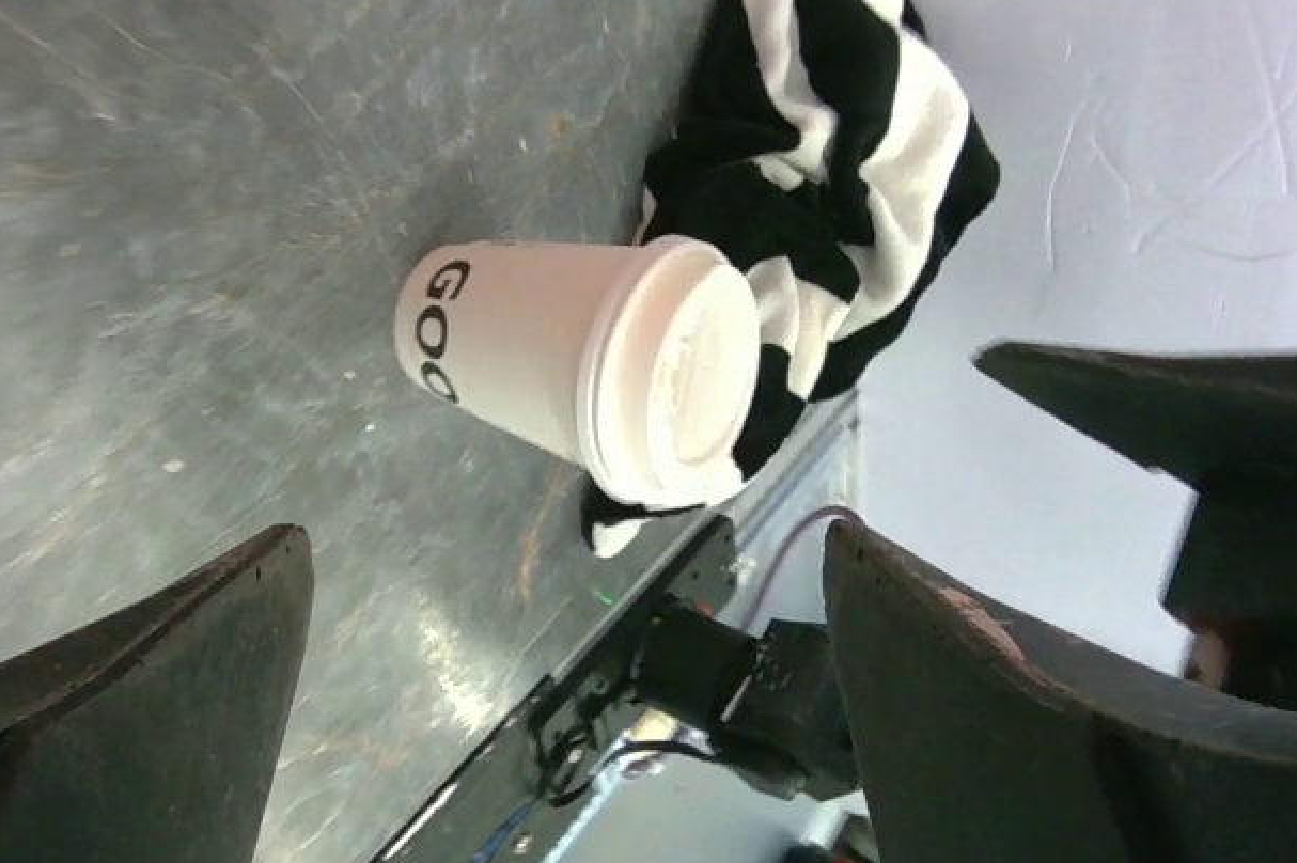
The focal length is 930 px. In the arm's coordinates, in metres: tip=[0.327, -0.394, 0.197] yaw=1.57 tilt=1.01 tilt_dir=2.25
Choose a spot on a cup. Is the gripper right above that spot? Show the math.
Cup: at (588, 344)
Going straight down, the gripper lands at: (59, 362)
Error right in the image ≈ 0.109 m
Error up in the image ≈ -0.001 m
Image right, in the arm's axes = (cos(yaw), sin(yaw)) = (cos(1.57), sin(1.57)) = (0.001, 1.000)
Image up, in the arm's axes = (-sin(yaw), cos(yaw)) = (-1.000, 0.001)
Move = error right · image right + error up · image up = 0.109 · (0.001, 1.000) + (-0.001) · (-1.000, 0.001) = (0.001, 0.109) m
New position = tip + move = (0.327, -0.394) + (0.001, 0.109) = (0.328, -0.285) m
Distance to move = √(0.001² + 0.109²) = 0.109 m
Lined up (within 0.02 m)? 0.109 ≥ 0.02, so no
